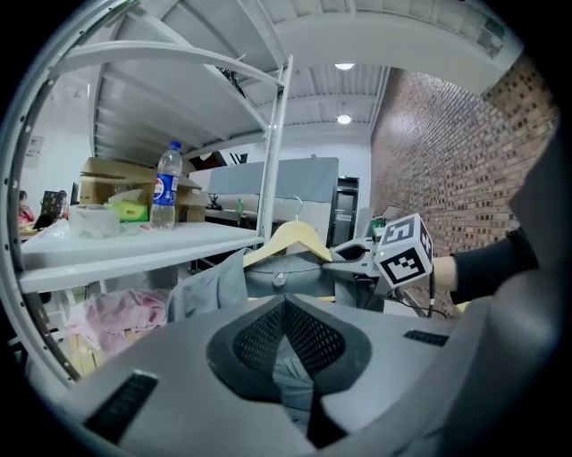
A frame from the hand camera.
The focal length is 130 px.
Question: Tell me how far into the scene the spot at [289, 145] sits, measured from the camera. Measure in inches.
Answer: Seen from the camera, the spot at [289, 145] lies at a depth of 223.2 inches.

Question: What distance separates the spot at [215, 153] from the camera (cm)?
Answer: The depth of the spot at [215, 153] is 360.9 centimetres.

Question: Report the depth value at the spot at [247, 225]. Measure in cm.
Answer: Looking through the camera, the spot at [247, 225] is about 115.0 centimetres away.

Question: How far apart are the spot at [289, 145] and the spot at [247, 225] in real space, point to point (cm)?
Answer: A string stretched from the spot at [289, 145] to the spot at [247, 225] would measure 585.3 centimetres.

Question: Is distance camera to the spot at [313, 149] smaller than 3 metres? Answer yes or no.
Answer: no

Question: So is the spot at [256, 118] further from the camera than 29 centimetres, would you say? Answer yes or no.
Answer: yes

